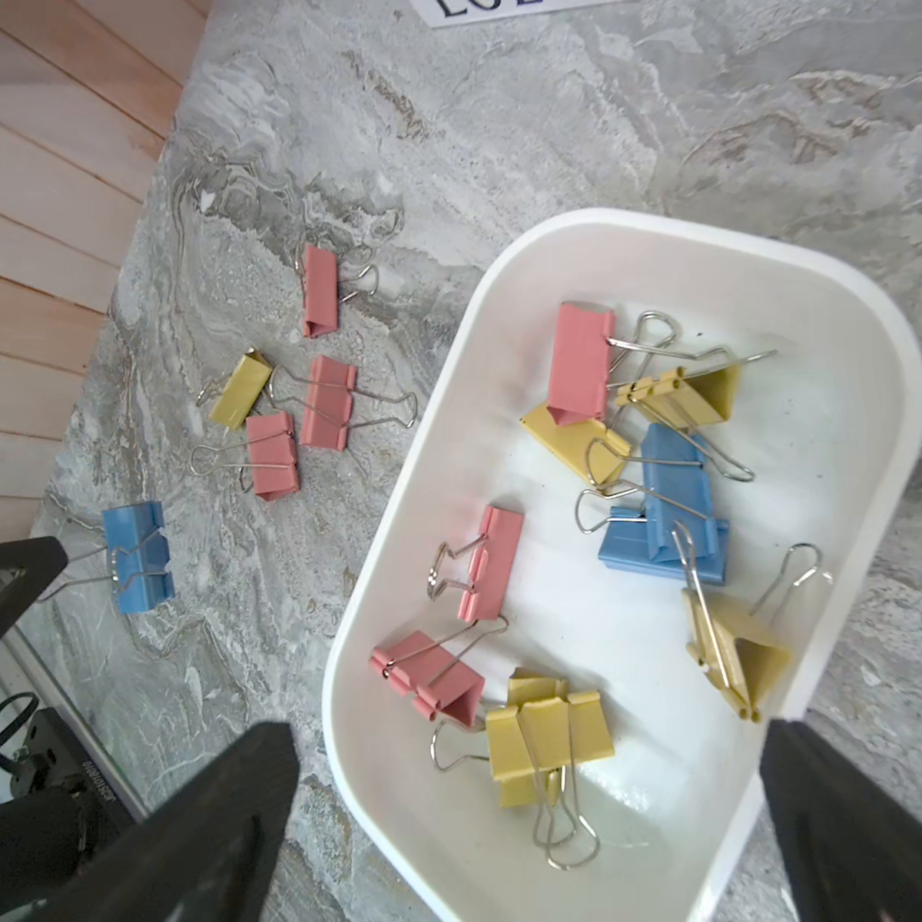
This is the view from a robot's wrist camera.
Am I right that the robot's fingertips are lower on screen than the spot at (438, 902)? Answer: No.
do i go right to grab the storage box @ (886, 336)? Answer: Yes.
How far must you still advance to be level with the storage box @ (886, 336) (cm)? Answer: Looking down the gripper's axis, the fingertips are behind the storage box @ (886, 336) by 8.7 cm.
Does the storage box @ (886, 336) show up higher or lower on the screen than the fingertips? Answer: In the image, the storage box @ (886, 336) appears higher than the fingertips.
